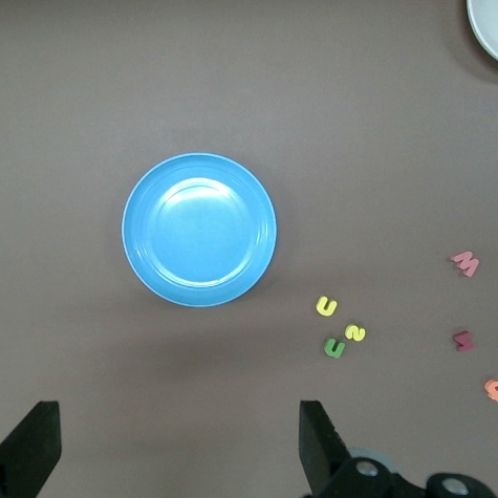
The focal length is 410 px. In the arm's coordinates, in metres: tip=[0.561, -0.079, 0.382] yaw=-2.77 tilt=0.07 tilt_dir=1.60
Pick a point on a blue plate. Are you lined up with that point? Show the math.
Blue plate: at (199, 217)
Going straight down, the gripper lands at: (206, 258)
Offset right in the image ≈ -0.008 m
Offset up in the image ≈ 0.055 m
Image right, in the arm's axes = (cos(yaw), sin(yaw)) = (cos(-2.77), sin(-2.77)) = (-0.932, -0.363)
Image up, in the arm's axes = (-sin(yaw), cos(yaw)) = (0.363, -0.932)
Move = offset right * image right + offset up * image up = -0.008 * (-0.932, -0.363) + 0.055 * (0.363, -0.932) = (0.027, -0.048) m
New position = tip + move = (0.561, -0.079) + (0.027, -0.048) = (0.588, -0.127) m
Length of the move = sqrt(0.027^2 + (-0.048)^2) = 0.055 m
Lined up (within 0.02 m)? 0.055 >= 0.02, so no
